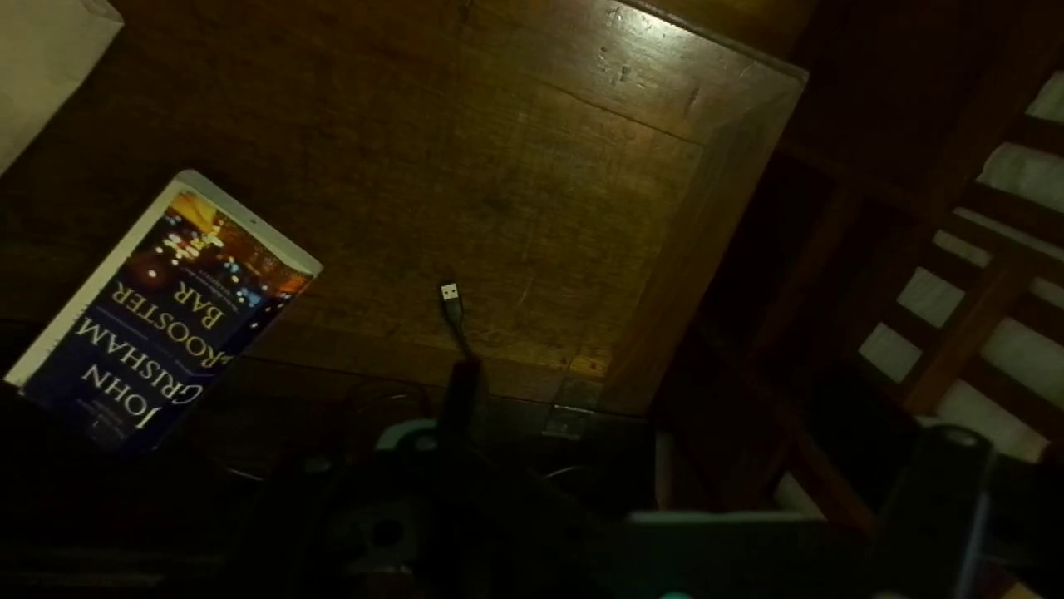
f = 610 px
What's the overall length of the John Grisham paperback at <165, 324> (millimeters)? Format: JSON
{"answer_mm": 198}
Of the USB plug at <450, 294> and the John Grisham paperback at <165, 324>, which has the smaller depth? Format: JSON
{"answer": "John Grisham paperback"}
